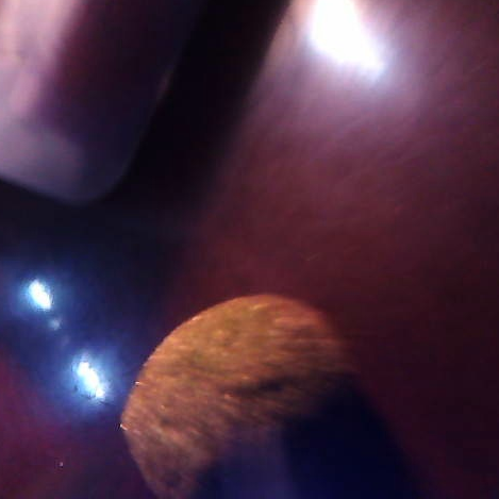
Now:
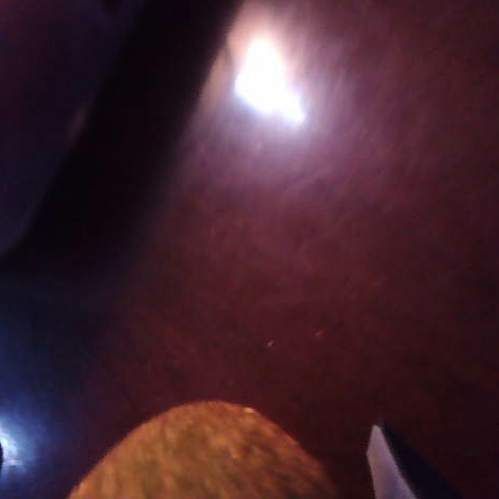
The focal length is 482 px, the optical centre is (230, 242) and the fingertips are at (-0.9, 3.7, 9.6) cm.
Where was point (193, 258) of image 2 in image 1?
[256, 191]
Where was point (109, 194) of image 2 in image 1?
[190, 140]
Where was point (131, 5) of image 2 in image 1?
out of view
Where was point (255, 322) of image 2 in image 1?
[301, 242]
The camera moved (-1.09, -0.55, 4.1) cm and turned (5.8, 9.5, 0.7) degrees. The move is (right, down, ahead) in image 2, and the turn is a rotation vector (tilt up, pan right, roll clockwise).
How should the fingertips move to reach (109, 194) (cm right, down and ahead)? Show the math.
In image 1: (190, 140)
Lens distortion: small
Without the rotation = (190, 140) rotated by (-5.8, -9.5, -0.7) degrees = (108, 189)
Parallax in y = 189 - 194 = -5 px, too small to triangulate
Depth: about 17.8 cm
Right of the camera = (x - centre x) * depth / focal length = (109 - 230) * 17.8 / 482 = -4.5 cm
Down from the camera = (y - centre y) * depth / focal length = (194 - 242) * 17.8 / 482 = -1.8 cm
Offset = (right, down, depth) - fingertips = (-4.5, -1.8, 17.8) - (-0.9, 3.7, 9.6) = (-3.6, -5.5, 8.2) cm
Between the fingers? no
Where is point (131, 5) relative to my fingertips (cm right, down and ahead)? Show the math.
In image 1: out of view, so can't triangulate
Depth: about 18.4 cm
Right of the camera = (x - centre x) * depth / focal length = (131 - 230) * 18.4 / 482 = -3.8 cm
Down from the camera = (y - centre y) * depth / focal length = (5 - 242) * 18.4 / 482 = -9.0 cm
Offset = (right, down, depth) - fingertips = (-3.8, -9.0, 18.4) - (-0.9, 3.7, 9.6) = (-2.9, -12.7, 8.8) cm
Between the fingers? no
